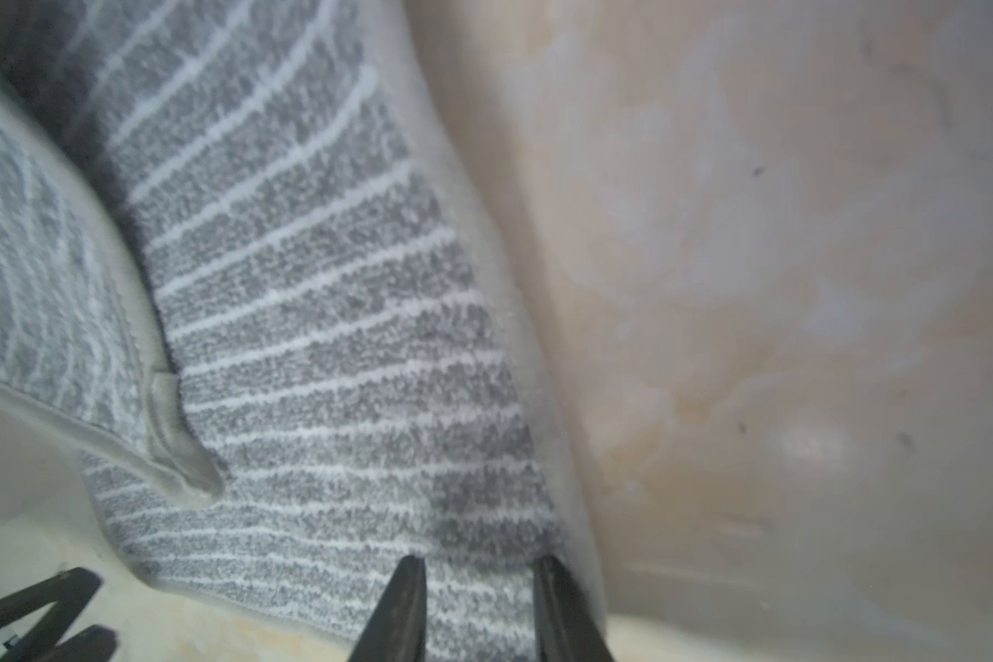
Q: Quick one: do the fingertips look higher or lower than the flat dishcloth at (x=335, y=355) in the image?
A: The fingertips are lower in the image.
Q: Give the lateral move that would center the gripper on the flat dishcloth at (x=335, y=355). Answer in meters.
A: Maybe 0.041m to the left.
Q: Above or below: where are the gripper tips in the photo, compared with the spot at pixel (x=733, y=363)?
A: The gripper tips appear below the spot at pixel (x=733, y=363) in the photo.
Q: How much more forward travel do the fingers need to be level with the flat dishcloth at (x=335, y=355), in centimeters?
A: 2.1cm from the fingertips.
